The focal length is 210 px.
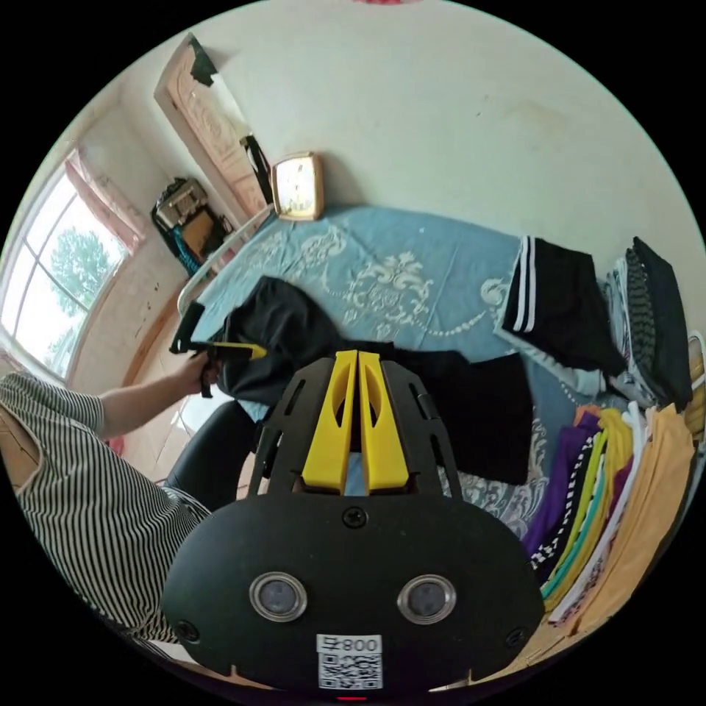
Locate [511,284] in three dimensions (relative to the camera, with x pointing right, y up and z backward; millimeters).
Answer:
(387, 186, -408)

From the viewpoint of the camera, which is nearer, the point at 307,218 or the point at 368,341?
the point at 368,341

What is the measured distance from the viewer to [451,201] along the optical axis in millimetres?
565

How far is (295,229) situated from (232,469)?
102.3 cm

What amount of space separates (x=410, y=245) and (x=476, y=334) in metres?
0.37

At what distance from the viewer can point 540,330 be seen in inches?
12.22

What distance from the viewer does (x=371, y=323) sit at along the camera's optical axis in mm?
525

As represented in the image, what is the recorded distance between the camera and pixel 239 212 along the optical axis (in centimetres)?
150.5

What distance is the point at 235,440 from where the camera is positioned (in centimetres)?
50.5

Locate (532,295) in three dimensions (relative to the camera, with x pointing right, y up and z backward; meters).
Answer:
(0.378, 0.136, -0.334)

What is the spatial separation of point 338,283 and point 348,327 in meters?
0.18

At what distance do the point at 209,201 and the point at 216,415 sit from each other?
2324mm

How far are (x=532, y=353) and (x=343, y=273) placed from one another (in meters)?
0.58

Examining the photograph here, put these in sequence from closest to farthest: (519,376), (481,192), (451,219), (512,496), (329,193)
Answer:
1. (512,496)
2. (519,376)
3. (481,192)
4. (451,219)
5. (329,193)

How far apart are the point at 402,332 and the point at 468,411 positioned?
0.24m

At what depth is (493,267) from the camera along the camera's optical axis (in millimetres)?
490

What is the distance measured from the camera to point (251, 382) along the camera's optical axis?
1.740ft

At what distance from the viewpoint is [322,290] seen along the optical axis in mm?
630

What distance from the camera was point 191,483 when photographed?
363mm

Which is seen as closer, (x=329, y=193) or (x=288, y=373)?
(x=288, y=373)

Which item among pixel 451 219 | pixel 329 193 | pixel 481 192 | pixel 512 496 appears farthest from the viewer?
pixel 329 193

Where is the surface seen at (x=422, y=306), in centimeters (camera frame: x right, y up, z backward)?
(17.1, 13.5, -50.5)

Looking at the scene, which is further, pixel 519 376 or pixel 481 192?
pixel 481 192
